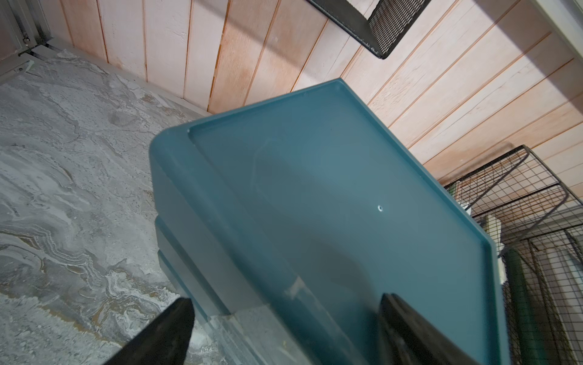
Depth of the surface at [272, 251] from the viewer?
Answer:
Roughly 3.3 inches.
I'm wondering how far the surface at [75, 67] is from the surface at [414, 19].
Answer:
It comes to 18.6 inches.
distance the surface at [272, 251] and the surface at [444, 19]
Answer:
It's about 15.5 inches.
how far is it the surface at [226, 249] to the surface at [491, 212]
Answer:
They're about 25.1 inches apart.
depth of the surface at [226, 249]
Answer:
About 3.2 inches.
